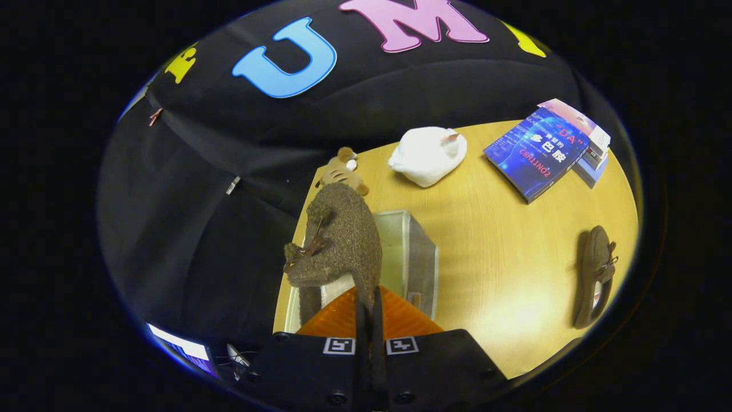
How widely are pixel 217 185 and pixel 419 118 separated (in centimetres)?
92.8

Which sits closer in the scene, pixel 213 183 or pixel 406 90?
pixel 406 90

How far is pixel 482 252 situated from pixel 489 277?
56 millimetres

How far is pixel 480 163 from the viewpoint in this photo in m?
0.39

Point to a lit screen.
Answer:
[180,347]

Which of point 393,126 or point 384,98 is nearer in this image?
point 384,98

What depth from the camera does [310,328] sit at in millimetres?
81

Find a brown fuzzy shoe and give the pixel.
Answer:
(343, 240)

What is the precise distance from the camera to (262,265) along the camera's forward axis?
76.9 cm

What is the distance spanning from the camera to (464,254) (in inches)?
12.58

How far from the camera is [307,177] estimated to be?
876mm

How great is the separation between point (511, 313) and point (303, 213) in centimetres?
69.8

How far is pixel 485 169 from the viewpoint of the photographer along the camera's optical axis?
0.37m

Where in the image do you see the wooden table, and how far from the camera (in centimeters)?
[503, 240], 28.6 centimeters

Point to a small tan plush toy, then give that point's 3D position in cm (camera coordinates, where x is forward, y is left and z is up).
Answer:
(341, 171), at (54.9, 9.1, 14.4)

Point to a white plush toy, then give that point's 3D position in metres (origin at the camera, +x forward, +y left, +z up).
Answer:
[429,154], at (0.352, -0.118, 0.137)

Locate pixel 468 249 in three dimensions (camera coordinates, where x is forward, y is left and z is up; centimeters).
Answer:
(31.9, -18.6, -7.9)

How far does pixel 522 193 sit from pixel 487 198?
0.268 feet

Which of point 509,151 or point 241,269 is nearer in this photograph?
point 509,151

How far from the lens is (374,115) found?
548mm

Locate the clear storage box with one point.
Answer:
[422, 257]

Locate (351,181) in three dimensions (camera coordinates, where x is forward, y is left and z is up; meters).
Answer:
(0.519, 0.054, 0.105)

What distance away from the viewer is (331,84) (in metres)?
0.43
